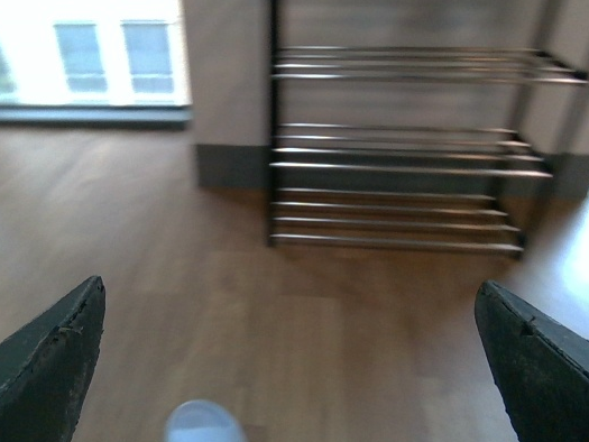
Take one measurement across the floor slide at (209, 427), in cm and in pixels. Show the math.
Actual size: about 10.2 cm
Edges: (165, 427), (240, 427)
Apparent size = 240 - 165 = 75 px
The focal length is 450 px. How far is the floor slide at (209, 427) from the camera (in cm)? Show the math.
Depth = focal length * actual size / apparent size = 450 * 10.2 / 75 = 61.2 cm
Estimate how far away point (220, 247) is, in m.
0.916
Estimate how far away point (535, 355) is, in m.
0.079
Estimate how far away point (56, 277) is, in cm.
85.4
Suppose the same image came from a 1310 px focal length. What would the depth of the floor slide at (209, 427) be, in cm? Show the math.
Depth = focal length * actual size / apparent size = 1310 * 10.2 / 75 = 178.2 cm
